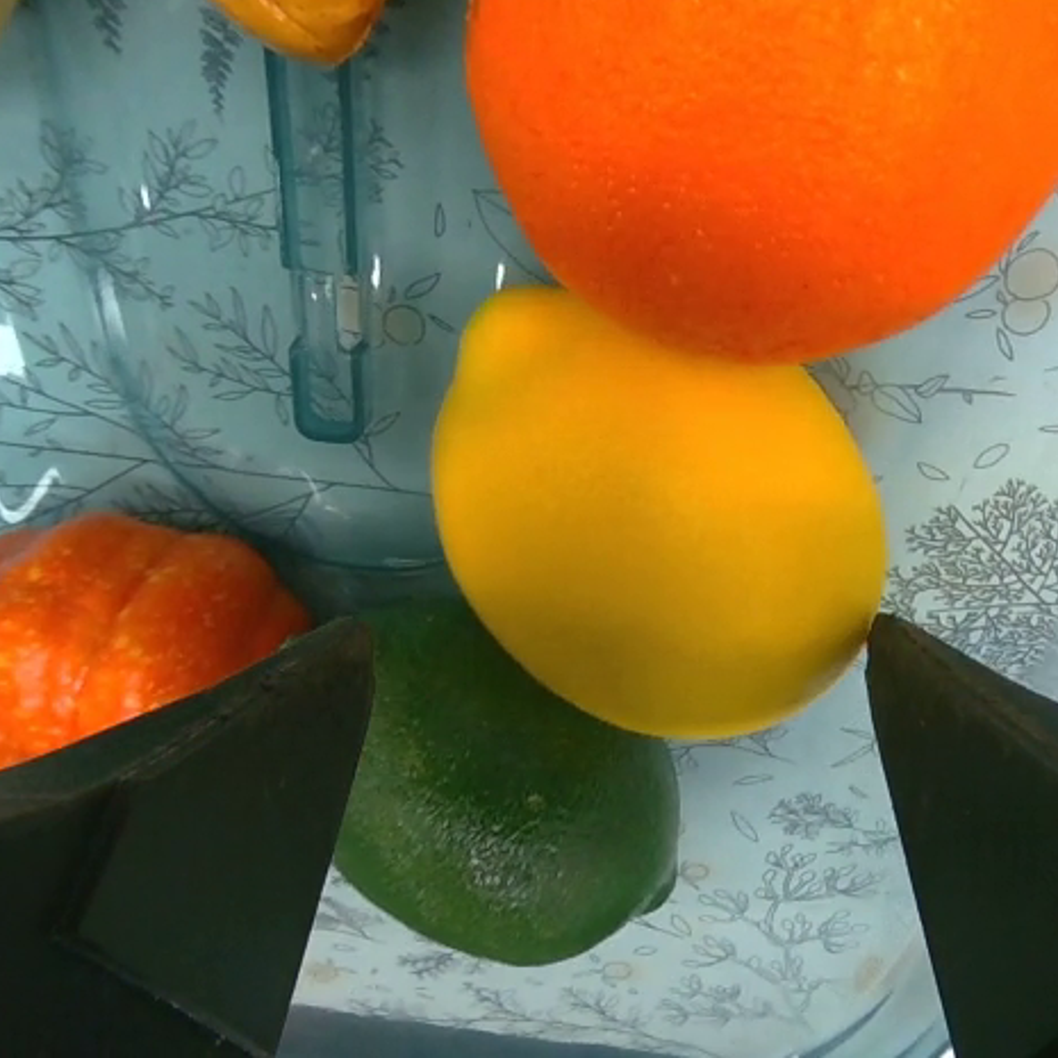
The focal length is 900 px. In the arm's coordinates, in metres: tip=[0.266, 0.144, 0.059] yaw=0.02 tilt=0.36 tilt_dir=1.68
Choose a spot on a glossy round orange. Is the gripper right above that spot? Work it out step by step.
Glossy round orange: pixel (765, 160)
Going straight down, the gripper lands at: (618, 636)
Gap right in the picture ~ 0.017 m
Gap up in the picture ~ 0.079 m
Picture right, in the arm's axes = (cos(yaw), sin(yaw)) = (cos(0.02), sin(0.02)) = (1.000, 0.020)
Picture up, in the arm's axes = (-sin(yaw), cos(yaw)) = (-0.020, 1.000)
Move = gap right * picture right + gap up * picture up = 0.017 * (1.000, 0.020) + 0.079 * (-0.020, 1.000) = (0.015, 0.079) m
New position = tip + move = (0.266, 0.144) + (0.015, 0.079) = (0.281, 0.223) m
Length of the move = sqrt(0.015**2 + 0.079**2) = 0.080 m
Lined up (within 0.02 m)? 0.080 >= 0.02, so no
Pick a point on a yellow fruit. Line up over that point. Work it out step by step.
Yellow fruit: pixel (663, 524)
Going straight down, the gripper lands at: (618, 636)
Gap right in the picture ~ 0.008 m
Gap up in the picture ~ 0.029 m
Picture right, in the arm's axes = (cos(yaw), sin(yaw)) = (cos(0.02), sin(0.02)) = (1.000, 0.020)
Picture up, in the arm's axes = (-sin(yaw), cos(yaw)) = (-0.020, 1.000)
Move = gap right * picture right + gap up * picture up = 0.008 * (1.000, 0.020) + 0.029 * (-0.020, 1.000) = (0.007, 0.029) m
New position = tip + move = (0.266, 0.144) + (0.007, 0.029) = (0.273, 0.173) m
Length of the move = sqrt(0.007**2 + 0.029**2) = 0.030 m
Lined up before moving (within 0.02 m)? 0.030 >= 0.02, so no
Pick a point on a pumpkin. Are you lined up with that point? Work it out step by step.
Pumpkin: pixel (62, 631)
Going straight down, the gripper lands at: (618, 636)
Gap right in the picture ~ -0.097 m
Gap up in the picture ~ -0.003 m
Picture right, in the arm's axes = (cos(yaw), sin(yaw)) = (cos(0.02), sin(0.02)) = (1.000, 0.020)
Picture up, in the arm's axes = (-sin(yaw), cos(yaw)) = (-0.020, 1.000)
Move = gap right * picture right + gap up * picture up = -0.097 * (1.000, 0.020) + (-0.003) * (-0.020, 1.000) = (-0.097, -0.005) m
New position = tip + move = (0.266, 0.144) + (-0.097, -0.005) = (0.169, 0.139) m
Length of the move = sqrt((-0.097)**2 + (-0.005)**2) = 0.097 m
Lined up (within 0.02 m)? 0.097 >= 0.02, so no
